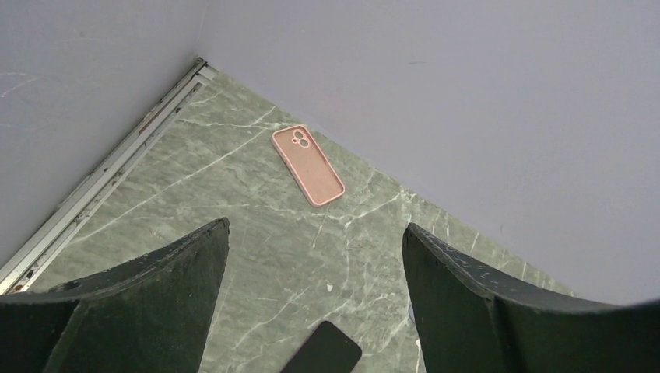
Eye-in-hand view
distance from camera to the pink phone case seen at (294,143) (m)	0.601
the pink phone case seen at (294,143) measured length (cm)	15.5
